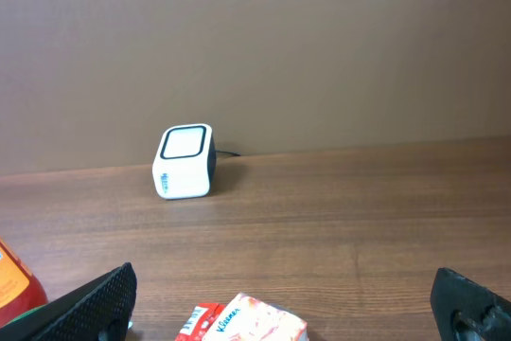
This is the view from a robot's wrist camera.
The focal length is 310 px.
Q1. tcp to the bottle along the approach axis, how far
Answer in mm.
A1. 127

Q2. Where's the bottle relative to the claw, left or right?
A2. left

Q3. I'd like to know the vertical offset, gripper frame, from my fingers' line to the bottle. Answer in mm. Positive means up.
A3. -141

